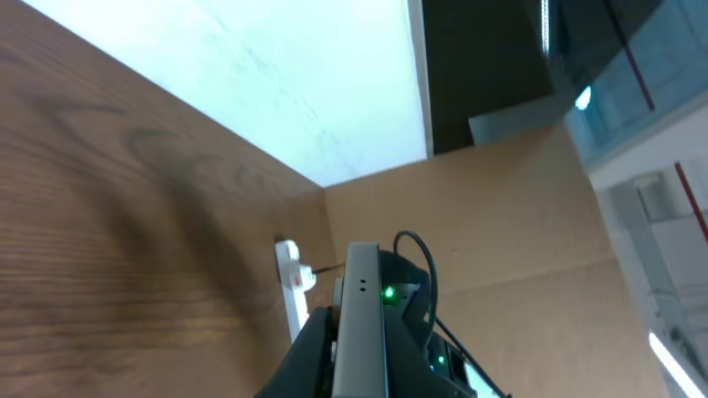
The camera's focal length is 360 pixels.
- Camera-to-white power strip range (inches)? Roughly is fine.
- 28 in
